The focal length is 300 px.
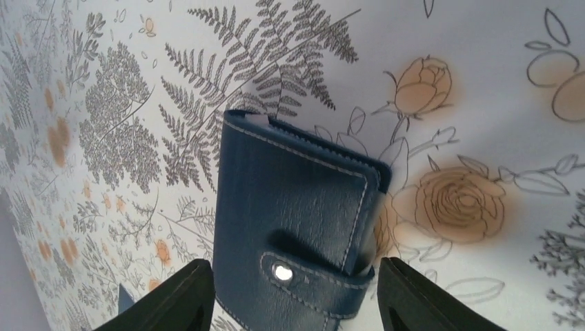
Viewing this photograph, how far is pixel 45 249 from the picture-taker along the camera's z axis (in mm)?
492

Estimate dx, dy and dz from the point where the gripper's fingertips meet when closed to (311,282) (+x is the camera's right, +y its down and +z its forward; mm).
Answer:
(5, 10, 18)

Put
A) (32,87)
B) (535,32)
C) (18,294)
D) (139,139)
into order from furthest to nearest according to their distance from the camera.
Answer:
(18,294)
(32,87)
(139,139)
(535,32)

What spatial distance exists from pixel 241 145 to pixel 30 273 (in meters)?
0.785

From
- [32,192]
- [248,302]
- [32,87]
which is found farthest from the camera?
[32,192]

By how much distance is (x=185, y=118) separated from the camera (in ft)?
0.570

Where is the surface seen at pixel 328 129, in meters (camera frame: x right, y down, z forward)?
(0.014, -0.016, 0.119)

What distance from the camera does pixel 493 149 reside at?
0.286 ft

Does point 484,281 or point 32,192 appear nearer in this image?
point 484,281

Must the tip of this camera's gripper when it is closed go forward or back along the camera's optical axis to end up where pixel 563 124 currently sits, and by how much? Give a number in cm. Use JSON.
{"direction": "back", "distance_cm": 1.9}

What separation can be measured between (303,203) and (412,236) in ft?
0.137

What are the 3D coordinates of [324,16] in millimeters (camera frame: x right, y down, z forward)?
(11, -56, 109)

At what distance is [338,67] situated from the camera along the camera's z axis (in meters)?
0.110

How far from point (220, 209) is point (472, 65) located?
0.376 ft

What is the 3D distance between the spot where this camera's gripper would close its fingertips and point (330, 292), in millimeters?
23

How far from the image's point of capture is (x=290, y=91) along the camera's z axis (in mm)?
125

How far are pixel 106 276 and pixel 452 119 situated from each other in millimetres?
381

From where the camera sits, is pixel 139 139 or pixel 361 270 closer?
pixel 361 270

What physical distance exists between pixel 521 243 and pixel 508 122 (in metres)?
0.037

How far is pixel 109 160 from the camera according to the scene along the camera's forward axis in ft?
0.830

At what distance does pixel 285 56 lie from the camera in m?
0.123

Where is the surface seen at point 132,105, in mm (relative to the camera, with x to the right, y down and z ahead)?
(-114, -44, 208)

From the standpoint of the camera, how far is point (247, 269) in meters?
0.136

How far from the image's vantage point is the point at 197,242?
19.8 centimetres

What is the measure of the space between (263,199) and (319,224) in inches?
1.04

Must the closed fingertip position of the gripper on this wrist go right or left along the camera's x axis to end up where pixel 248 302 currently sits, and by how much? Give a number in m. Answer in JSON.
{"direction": "left", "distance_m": 0.024}

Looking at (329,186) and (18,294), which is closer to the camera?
(329,186)
